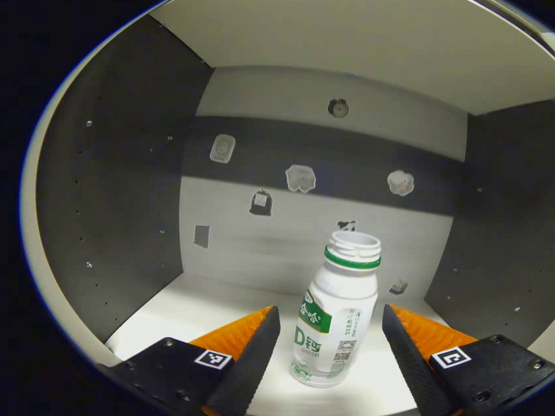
- the spot at (442, 123) observed depth (cm): 25.3
- Euclidean the spot at (442, 123)–the spot at (369, 231) (cm): 25.9
- 3D dist the spot at (364, 186) to the spot at (196, 146) (cm): 28.6
- the spot at (369, 231) observed depth (cm): 30.9
